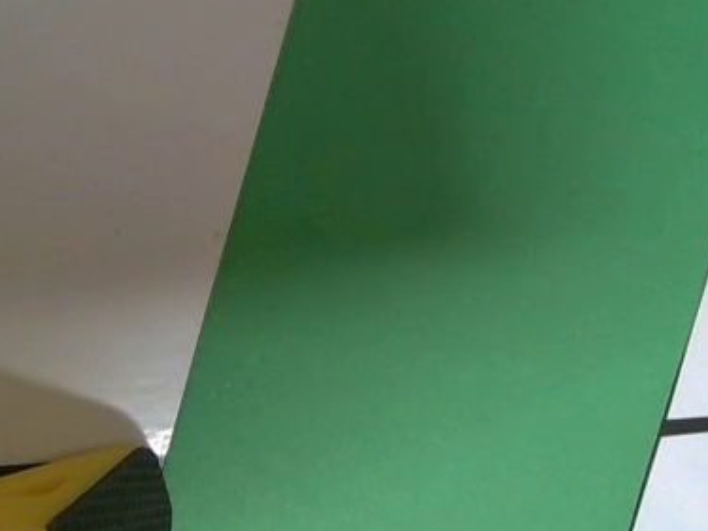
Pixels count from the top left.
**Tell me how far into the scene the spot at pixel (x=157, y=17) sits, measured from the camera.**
I'd say 8.4 centimetres.

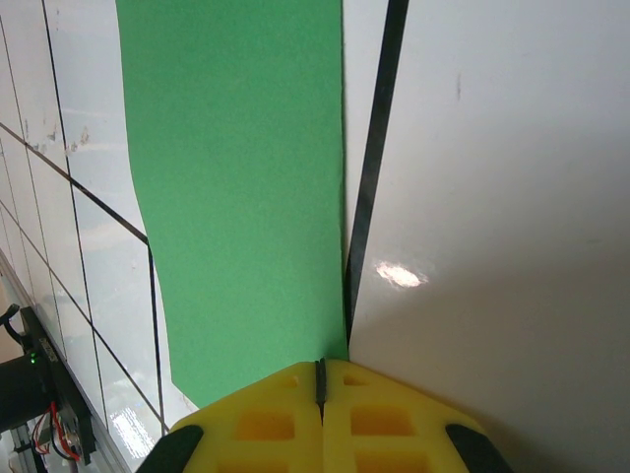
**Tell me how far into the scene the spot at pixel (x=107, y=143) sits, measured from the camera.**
I'd say 16.3 centimetres.

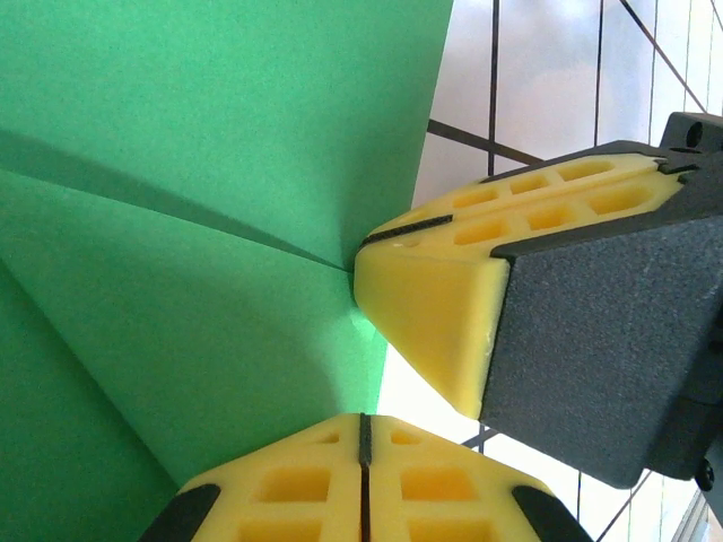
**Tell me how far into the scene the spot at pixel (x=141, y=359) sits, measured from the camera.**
I'd say 6.8 centimetres.

